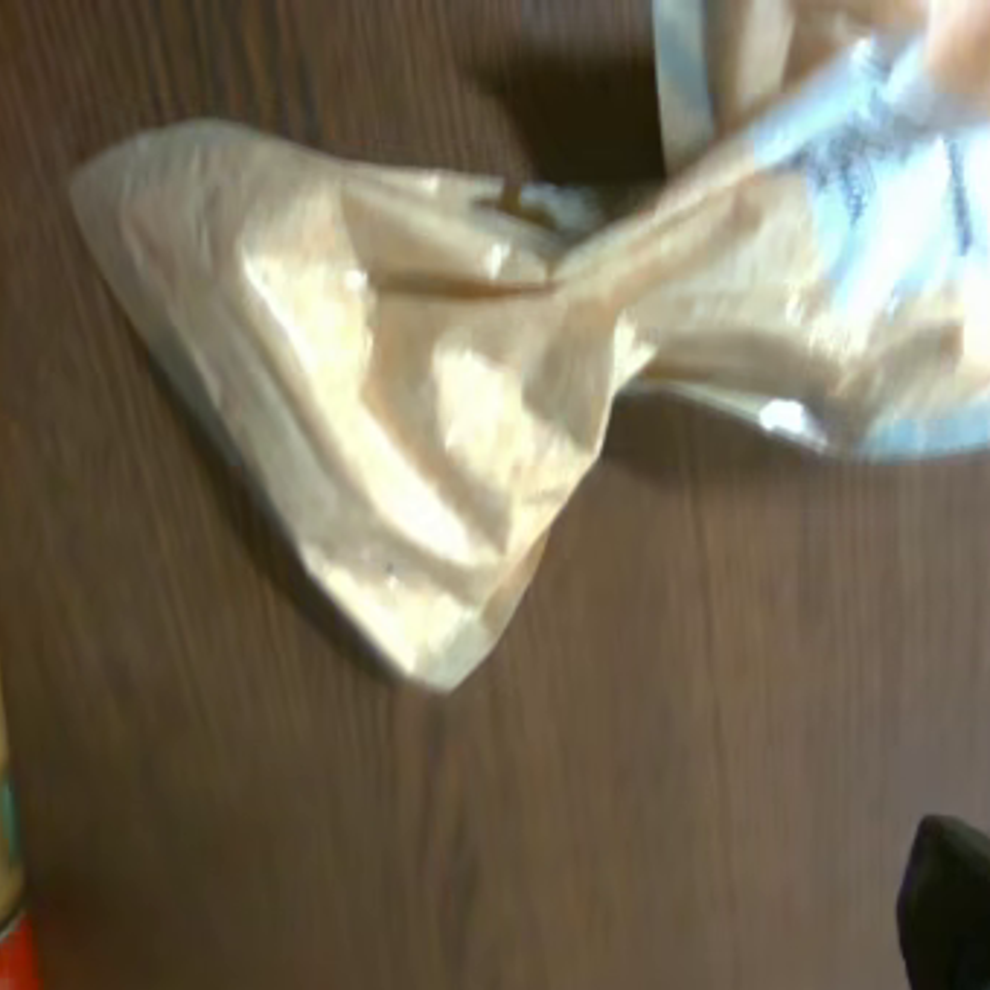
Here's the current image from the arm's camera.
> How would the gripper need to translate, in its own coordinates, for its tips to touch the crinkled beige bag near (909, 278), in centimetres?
Right: 8.6cm, up: 4.1cm and forward: 9.8cm
